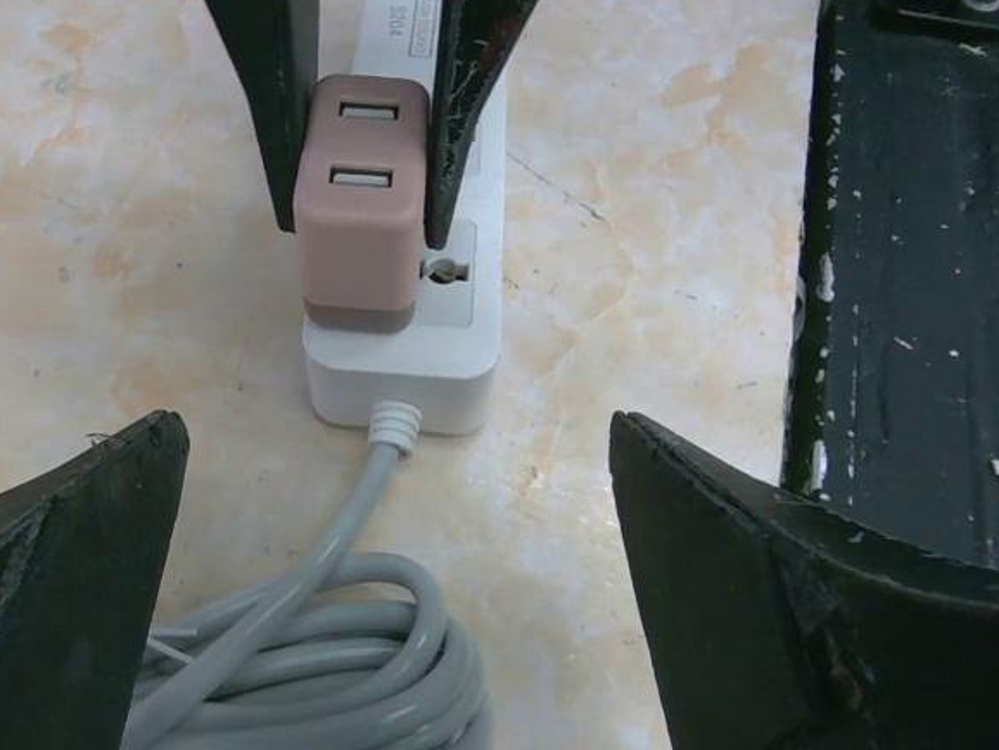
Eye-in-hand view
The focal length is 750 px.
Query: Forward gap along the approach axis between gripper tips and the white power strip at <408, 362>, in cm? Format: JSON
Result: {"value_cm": 2.9}
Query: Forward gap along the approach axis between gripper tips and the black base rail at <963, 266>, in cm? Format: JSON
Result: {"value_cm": 8.3}
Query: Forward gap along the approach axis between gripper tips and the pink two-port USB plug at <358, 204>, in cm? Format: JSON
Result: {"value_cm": 3.1}
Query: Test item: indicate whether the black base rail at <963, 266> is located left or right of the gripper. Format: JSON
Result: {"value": "right"}
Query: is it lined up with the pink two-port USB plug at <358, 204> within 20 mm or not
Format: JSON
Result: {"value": false}
